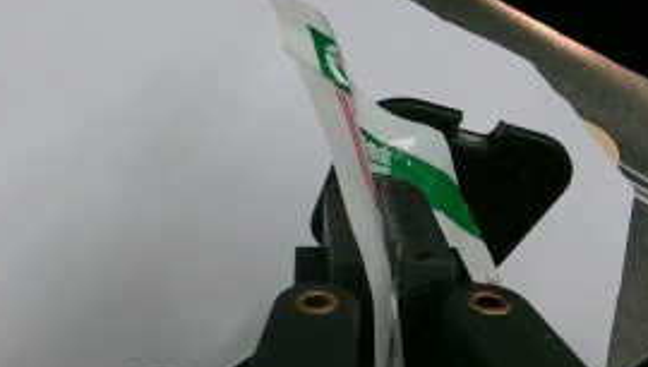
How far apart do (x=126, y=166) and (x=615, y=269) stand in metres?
0.315

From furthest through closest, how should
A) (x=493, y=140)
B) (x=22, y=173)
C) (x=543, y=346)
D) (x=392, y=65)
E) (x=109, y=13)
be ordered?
(x=392, y=65), (x=109, y=13), (x=22, y=173), (x=493, y=140), (x=543, y=346)

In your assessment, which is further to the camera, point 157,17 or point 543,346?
point 157,17

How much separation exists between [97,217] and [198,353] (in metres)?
0.092

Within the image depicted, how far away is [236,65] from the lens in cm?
35.4

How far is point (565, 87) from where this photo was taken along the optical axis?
1.418m

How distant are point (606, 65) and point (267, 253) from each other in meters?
1.534

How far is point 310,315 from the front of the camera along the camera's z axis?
0.069 m

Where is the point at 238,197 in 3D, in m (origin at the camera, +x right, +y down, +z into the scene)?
(-0.050, 0.008, 0.305)

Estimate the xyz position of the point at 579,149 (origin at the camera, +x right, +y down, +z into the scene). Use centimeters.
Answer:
(19.0, -2.5, 38.6)

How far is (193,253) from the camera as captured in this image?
0.926ft

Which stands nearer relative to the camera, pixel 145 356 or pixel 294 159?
pixel 145 356

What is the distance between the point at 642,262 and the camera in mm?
1197

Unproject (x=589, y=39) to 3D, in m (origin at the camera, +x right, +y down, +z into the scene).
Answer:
(0.637, -0.346, 1.246)

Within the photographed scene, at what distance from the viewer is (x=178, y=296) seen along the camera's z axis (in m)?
0.270

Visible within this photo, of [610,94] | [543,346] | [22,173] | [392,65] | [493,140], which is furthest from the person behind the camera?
[610,94]

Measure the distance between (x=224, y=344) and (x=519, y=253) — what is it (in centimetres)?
19.1

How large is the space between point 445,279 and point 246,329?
0.672 feet

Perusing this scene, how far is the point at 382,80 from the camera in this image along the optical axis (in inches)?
14.84

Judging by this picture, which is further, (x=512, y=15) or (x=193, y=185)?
(x=512, y=15)

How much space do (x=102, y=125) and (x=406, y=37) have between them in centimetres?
23.2

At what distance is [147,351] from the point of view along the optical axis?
9.95 inches

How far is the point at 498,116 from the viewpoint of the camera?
1.262 ft
